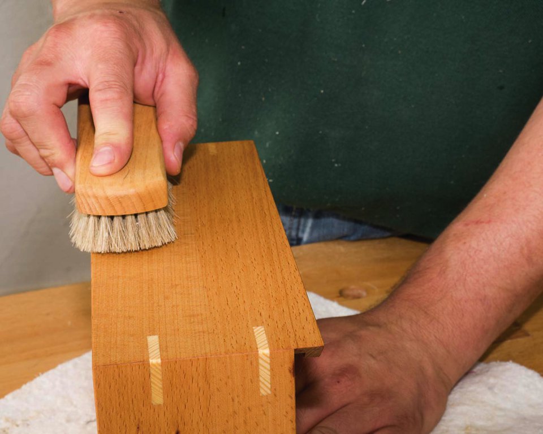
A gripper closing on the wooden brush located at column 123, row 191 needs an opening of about 54mm.
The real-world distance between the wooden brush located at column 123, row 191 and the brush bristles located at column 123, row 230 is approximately 27mm.
